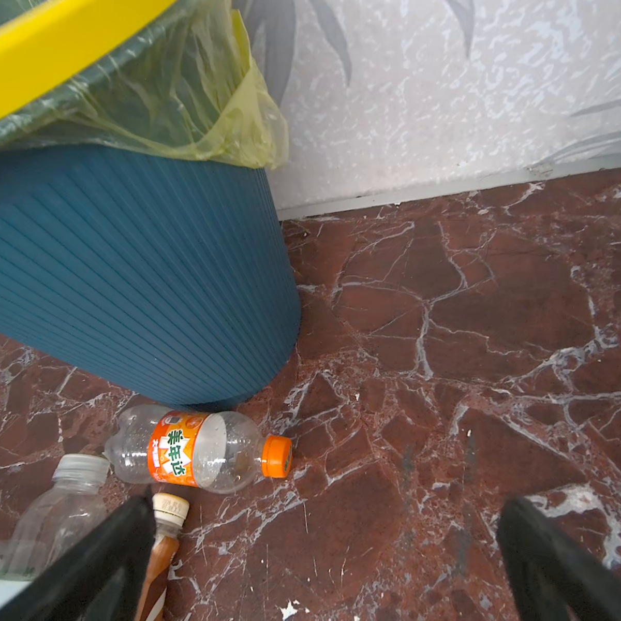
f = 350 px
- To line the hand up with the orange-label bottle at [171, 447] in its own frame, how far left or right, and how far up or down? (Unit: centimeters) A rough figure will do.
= left: 12, down: 13
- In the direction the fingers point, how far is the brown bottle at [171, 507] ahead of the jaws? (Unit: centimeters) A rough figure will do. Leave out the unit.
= 13
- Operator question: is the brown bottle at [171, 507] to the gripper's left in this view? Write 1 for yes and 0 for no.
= 1
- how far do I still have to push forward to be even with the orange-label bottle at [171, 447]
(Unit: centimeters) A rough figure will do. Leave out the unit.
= 15
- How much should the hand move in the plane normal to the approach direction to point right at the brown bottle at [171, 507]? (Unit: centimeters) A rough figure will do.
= left: 12, down: 18
